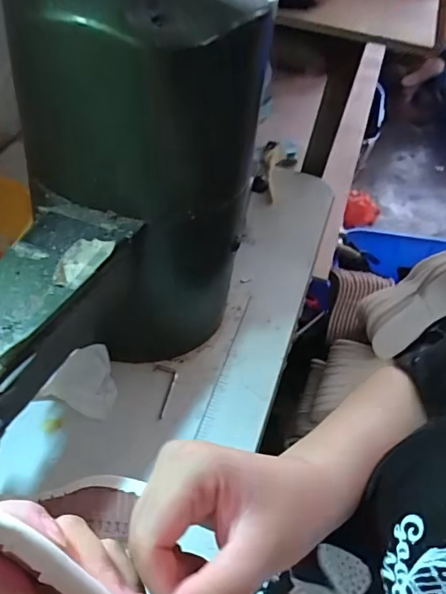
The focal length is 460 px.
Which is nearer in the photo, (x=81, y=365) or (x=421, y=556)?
(x=421, y=556)

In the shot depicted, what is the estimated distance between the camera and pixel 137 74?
1.158 feet

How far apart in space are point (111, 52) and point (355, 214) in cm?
168.7

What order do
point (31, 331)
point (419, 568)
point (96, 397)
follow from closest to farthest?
point (419, 568), point (31, 331), point (96, 397)

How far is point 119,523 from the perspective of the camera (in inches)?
14.43

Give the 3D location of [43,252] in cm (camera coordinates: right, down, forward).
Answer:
(-13.9, -3.0, 35.7)

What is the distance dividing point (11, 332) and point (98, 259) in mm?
92

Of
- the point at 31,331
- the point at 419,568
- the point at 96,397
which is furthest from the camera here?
the point at 96,397

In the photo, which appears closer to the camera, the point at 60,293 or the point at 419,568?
the point at 419,568

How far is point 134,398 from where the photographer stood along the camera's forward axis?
48.4 centimetres

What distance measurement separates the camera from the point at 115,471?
0.416 m

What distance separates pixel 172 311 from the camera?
1.686 ft

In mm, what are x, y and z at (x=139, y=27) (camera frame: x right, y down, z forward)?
(-56, -162, 329)

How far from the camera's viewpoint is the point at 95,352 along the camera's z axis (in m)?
0.479

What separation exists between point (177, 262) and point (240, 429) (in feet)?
0.616

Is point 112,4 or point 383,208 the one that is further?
point 383,208

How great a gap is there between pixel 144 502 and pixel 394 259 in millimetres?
1641

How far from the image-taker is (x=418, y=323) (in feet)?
3.151

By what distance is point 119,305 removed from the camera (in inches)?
18.53

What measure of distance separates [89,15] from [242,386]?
13.99 inches

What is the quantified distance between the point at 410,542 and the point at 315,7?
0.722m

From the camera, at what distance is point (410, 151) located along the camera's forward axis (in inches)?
90.98

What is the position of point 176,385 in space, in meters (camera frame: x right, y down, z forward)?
(-0.054, 0.103, 0.507)
